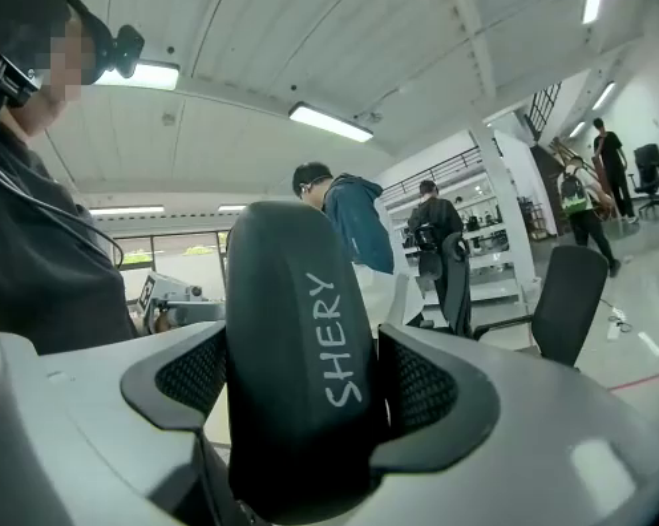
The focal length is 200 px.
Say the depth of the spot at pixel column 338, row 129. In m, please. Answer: 1.86 m.
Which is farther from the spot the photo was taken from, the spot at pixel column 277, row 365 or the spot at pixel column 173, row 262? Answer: The spot at pixel column 173, row 262.
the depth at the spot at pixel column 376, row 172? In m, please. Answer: 3.78 m.
